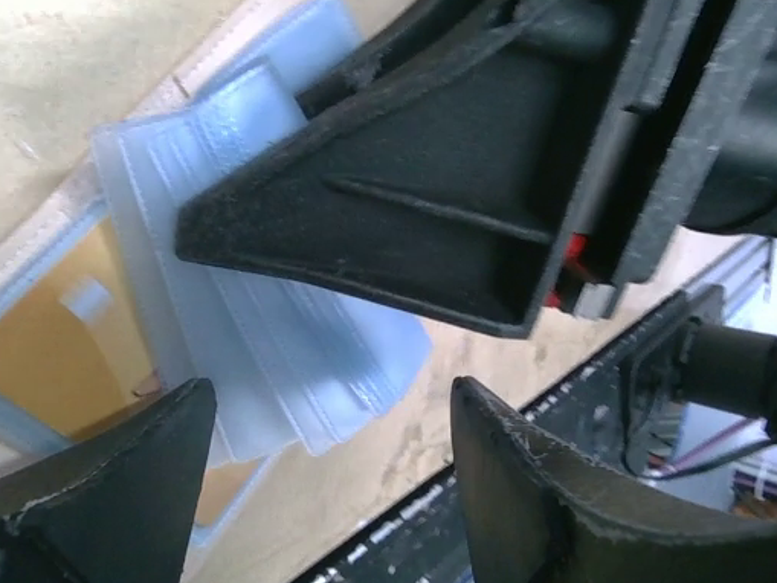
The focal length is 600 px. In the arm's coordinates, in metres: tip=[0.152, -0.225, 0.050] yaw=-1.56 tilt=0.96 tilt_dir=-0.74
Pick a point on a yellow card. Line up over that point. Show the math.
Yellow card: at (43, 362)
Where the gripper would land: (310, 383)
Offset right in the picture ~ -0.053 m
Offset up in the picture ~ 0.011 m
Picture right, in the arm's axes = (cos(yaw), sin(yaw)) = (cos(-1.56), sin(-1.56)) = (0.011, -1.000)
Picture up, in the arm's axes = (-sin(yaw), cos(yaw)) = (1.000, 0.011)
Move = offset right * picture right + offset up * picture up = -0.053 * (0.011, -1.000) + 0.011 * (1.000, 0.011) = (0.010, 0.053) m
Target = tip + move = (0.152, -0.225) + (0.010, 0.053) = (0.162, -0.172) m
Distance to move = sqrt(0.010**2 + 0.053**2) = 0.054 m
Lined up already (within 0.02 m)? 0.054 >= 0.02, so no
